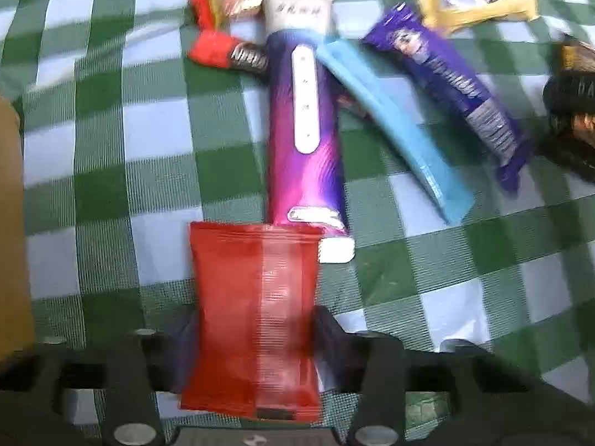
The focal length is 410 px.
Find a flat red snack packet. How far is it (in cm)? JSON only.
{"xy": [253, 288], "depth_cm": 14.5}
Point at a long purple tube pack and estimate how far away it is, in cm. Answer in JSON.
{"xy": [305, 122], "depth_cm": 17.3}
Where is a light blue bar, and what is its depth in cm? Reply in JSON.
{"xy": [397, 128], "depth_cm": 17.8}
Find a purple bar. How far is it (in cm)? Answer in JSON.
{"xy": [452, 83], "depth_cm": 18.2}
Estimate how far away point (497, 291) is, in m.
0.17
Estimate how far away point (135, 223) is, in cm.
17.1
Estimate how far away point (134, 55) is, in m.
0.20
